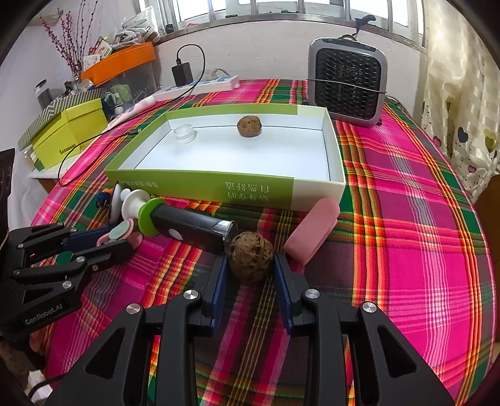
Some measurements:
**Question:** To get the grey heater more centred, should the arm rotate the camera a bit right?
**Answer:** yes

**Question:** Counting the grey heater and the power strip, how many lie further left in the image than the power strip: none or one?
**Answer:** none

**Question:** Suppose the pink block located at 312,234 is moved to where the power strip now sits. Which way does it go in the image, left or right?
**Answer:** left

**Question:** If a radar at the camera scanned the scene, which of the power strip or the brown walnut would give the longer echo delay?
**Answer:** the power strip

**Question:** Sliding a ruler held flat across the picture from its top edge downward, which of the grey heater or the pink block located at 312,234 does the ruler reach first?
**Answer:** the grey heater

